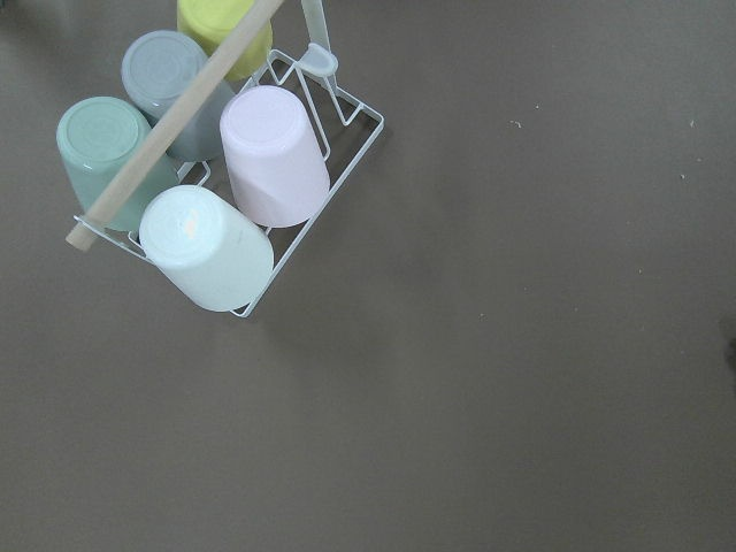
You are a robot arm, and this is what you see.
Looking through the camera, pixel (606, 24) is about 52.5 centimeters away.
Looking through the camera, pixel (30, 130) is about 51.6 centimeters away.
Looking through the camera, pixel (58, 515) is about 45.5 centimeters away.
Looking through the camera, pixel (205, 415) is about 46.7 centimeters away.
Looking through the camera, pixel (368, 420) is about 46.4 centimeters away.
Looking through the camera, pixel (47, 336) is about 48.1 centimeters away.
